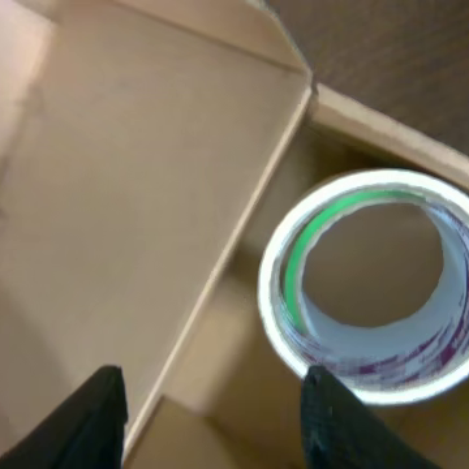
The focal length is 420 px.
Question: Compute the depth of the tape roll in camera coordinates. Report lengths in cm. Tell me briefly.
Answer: 19.8cm, roughly.

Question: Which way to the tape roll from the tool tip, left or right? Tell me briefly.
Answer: Confirmed: right.

